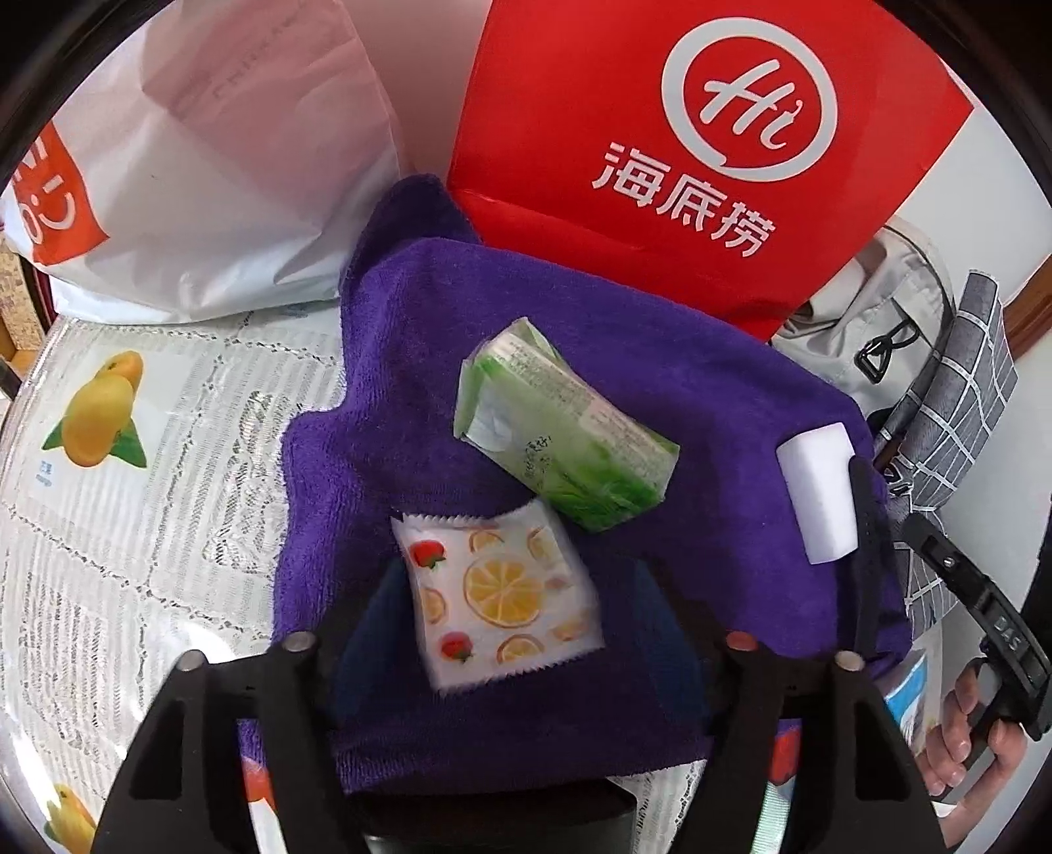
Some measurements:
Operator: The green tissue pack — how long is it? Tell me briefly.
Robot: 7.5 cm or so.
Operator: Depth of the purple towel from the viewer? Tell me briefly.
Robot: The depth is 15.5 cm.
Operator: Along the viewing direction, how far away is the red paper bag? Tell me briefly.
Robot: Depth: 12.7 cm.
